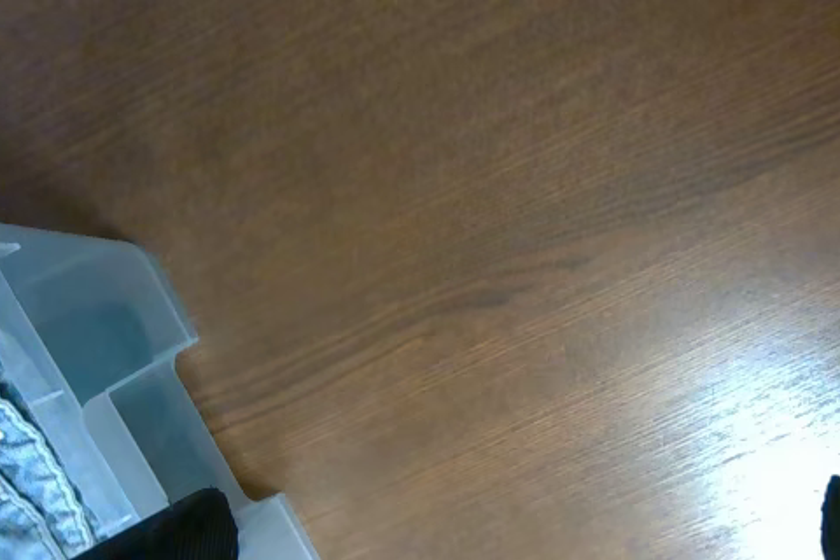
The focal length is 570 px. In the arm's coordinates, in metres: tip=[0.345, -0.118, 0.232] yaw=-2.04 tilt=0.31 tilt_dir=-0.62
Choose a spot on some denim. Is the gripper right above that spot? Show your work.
Denim: pixel (6, 550)
Going straight down, the gripper lands at: (486, 324)
Offset right in the image ~ -0.204 m
Offset up in the image ~ -0.084 m
Image right, in the arm's axes = (cos(yaw), sin(yaw)) = (cos(-2.04), sin(-2.04)) = (-0.452, -0.892)
Image up, in the arm's axes = (-sin(yaw), cos(yaw)) = (0.892, -0.452)
Move = offset right * image right + offset up * image up = -0.204 * (-0.452, -0.892) + (-0.084) * (0.892, -0.452) = (0.017, 0.220) m
Target = tip + move = (0.345, -0.118) + (0.017, 0.220) = (0.362, 0.102) m
Length of the move = sqrt(0.017**2 + 0.220**2) = 0.221 m
Lined up (within 0.02 m)? 0.221 >= 0.02, so no
